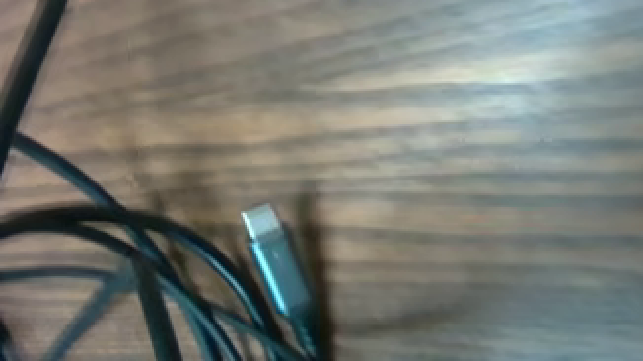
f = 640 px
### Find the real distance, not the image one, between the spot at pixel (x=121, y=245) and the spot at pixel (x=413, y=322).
approximately 9.0 cm

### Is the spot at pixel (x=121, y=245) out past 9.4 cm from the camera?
yes

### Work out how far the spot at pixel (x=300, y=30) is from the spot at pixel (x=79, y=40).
approximately 6.9 cm

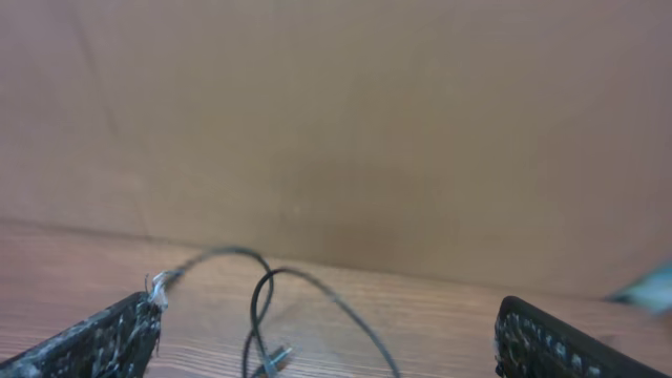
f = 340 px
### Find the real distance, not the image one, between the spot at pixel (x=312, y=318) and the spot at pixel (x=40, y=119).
approximately 36.6 cm

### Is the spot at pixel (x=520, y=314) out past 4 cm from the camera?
yes

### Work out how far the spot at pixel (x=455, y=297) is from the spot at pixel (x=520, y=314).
approximately 42.3 cm

